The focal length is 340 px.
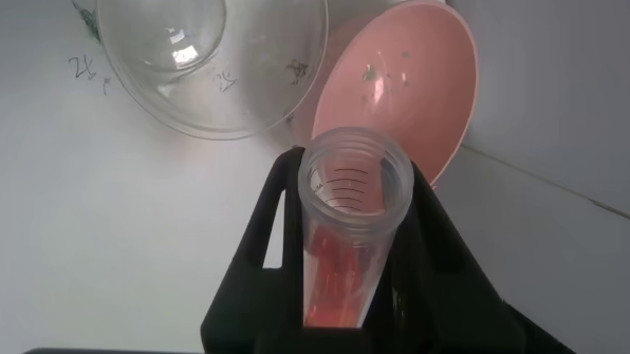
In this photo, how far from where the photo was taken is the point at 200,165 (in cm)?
24.6

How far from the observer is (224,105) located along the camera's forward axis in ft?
0.78

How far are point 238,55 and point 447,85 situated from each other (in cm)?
16.3

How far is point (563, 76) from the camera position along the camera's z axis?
0.27 m

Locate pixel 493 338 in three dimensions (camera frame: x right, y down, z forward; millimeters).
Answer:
(34, 30, 64)

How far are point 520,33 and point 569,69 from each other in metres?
0.05

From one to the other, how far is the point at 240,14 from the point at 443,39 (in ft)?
0.47

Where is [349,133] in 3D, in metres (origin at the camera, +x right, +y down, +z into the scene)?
(0.012, -0.015, 0.120)

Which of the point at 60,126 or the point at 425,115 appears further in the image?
the point at 425,115

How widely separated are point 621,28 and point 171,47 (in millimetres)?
282

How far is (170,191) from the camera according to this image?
0.798ft

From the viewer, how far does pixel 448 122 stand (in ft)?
0.93

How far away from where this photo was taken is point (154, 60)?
200 mm

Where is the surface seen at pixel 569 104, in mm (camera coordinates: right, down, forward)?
(210, -60, 281)

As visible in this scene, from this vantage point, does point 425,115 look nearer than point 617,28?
No

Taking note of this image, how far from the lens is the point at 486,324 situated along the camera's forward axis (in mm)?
66

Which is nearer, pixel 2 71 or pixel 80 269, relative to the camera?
pixel 2 71

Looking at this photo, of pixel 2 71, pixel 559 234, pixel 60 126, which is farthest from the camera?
pixel 559 234

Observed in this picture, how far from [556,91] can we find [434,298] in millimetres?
291

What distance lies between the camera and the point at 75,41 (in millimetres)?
178

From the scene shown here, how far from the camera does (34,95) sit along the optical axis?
7.01 inches

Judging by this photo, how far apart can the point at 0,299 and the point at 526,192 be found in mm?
475

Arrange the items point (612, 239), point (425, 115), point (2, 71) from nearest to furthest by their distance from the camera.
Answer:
point (2, 71) < point (425, 115) < point (612, 239)
